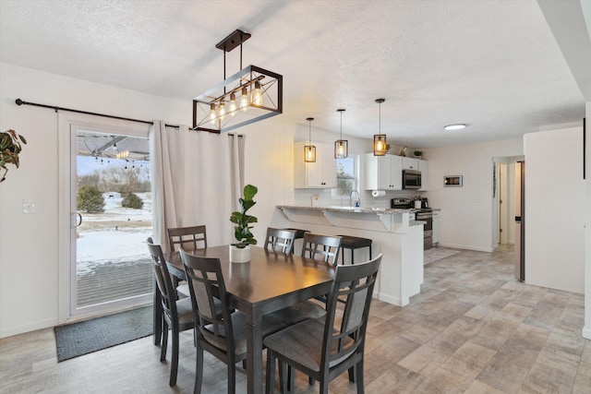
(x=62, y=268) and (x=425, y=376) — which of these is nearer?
(x=425, y=376)

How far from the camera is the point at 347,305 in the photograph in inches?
62.2

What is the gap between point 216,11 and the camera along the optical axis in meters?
1.96

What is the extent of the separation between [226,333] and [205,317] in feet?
0.65

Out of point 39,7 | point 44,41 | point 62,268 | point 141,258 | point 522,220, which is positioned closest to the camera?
point 39,7

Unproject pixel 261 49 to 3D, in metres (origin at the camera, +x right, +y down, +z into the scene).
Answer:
(-0.28, -1.21, 2.48)

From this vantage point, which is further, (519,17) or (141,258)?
(141,258)

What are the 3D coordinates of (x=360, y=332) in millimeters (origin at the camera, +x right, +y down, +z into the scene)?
(375, 783, 1751)

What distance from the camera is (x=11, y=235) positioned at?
9.29ft

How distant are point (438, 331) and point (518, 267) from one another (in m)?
2.57

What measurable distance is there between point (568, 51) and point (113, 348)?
4094 millimetres

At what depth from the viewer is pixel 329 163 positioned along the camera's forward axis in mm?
5293

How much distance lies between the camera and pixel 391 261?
11.9 ft

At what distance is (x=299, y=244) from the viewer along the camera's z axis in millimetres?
4691

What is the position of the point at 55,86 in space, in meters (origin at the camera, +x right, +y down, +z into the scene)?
(-2.39, -1.10, 3.02)

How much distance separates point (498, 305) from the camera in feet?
11.5

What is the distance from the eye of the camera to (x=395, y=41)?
2.34 metres

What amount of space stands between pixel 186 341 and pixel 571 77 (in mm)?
4539

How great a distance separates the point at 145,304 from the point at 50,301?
2.96 ft

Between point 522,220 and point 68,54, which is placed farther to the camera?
point 522,220

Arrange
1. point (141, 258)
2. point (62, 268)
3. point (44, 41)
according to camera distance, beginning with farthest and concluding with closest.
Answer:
point (141, 258)
point (62, 268)
point (44, 41)

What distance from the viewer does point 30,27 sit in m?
2.16

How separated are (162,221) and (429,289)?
3.51 meters
